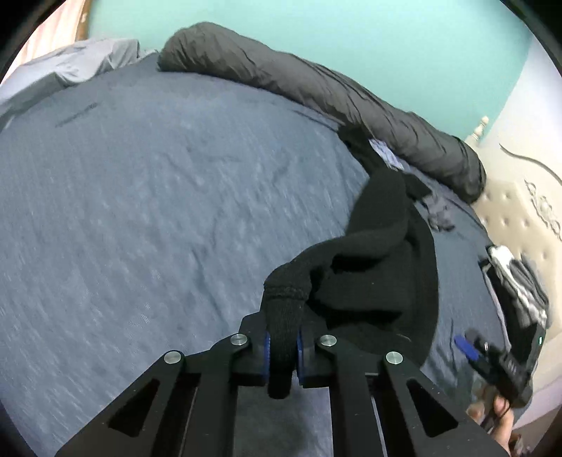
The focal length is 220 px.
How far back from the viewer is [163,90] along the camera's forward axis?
456 millimetres

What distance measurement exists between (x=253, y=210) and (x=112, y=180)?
0.203 m

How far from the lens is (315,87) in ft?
2.253

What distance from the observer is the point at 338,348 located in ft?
0.235

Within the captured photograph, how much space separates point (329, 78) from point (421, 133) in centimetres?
51.6

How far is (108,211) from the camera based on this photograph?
19.0 centimetres

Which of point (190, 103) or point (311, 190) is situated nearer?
point (311, 190)

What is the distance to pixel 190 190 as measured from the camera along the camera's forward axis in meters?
0.260

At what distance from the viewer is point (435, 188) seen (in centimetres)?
80.1

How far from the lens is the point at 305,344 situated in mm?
78

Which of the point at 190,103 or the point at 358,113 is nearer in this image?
the point at 190,103

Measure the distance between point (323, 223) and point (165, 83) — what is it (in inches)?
27.10

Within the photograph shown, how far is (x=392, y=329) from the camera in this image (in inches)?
9.69

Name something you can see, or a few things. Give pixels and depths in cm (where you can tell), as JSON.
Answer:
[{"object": "light blue sheet", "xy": [81, 63]}, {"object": "rolled dark grey duvet", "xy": [316, 84], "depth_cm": 68.6}, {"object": "cream tufted headboard", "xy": [520, 211]}]

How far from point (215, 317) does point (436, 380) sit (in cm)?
33.5

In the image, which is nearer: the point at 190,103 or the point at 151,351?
the point at 151,351

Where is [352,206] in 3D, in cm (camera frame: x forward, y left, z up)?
(39.0, -13.4, 6.3)

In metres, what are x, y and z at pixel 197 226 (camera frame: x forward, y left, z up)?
(0.232, 0.094, 0.015)
